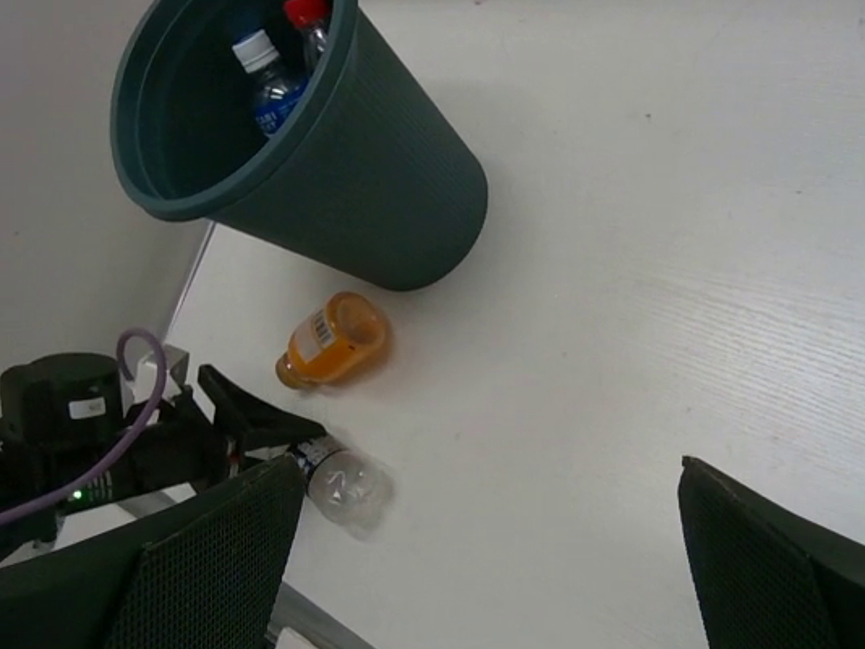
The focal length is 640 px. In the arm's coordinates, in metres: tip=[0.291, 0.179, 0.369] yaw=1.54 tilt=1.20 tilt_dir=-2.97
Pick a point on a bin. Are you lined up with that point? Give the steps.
Bin: pixel (365, 185)
Where the gripper would land if lowered vertically: (725, 535)
Offset right in the image ≈ -0.212 m
Offset up in the image ≈ 0.247 m
Image right, in the arm's axes = (cos(yaw), sin(yaw)) = (cos(1.54), sin(1.54)) = (0.031, 1.000)
Image up, in the arm's axes = (-sin(yaw), cos(yaw)) = (-1.000, 0.031)
Move = offset right · image right + offset up · image up = -0.212 · (0.031, 1.000) + 0.247 · (-1.000, 0.031) = (-0.254, -0.204) m
Goal = tip + move = (0.291, 0.179) + (-0.254, -0.204) = (0.037, -0.025) m
Length of the move = √((-0.254)² + (-0.204)²) = 0.326 m
Lined up (within 0.02 m)? 0.326 ≥ 0.02, so no
